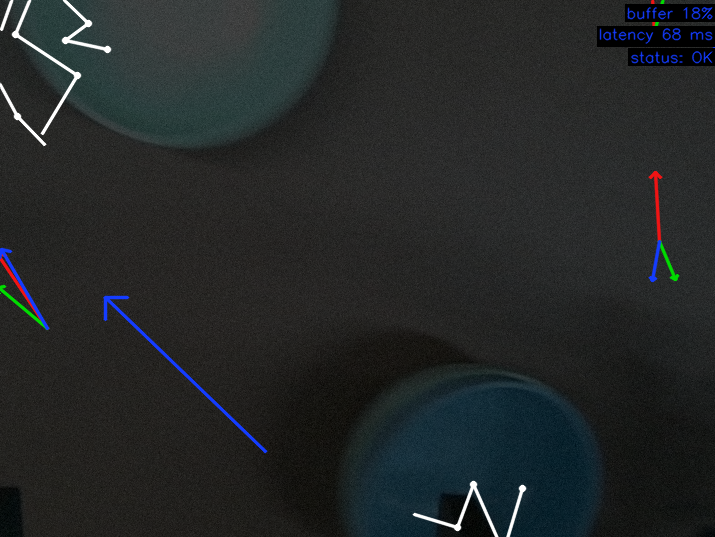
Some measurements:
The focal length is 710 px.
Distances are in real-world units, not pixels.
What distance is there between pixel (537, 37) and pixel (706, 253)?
170 mm.
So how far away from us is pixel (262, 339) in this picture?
392 mm.
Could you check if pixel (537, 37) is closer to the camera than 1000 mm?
Yes.
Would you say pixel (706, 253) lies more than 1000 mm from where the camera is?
No.
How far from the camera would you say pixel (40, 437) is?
373 mm.
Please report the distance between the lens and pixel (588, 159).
416 mm.
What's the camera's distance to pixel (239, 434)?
400 mm.
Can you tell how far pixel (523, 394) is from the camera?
388 mm.
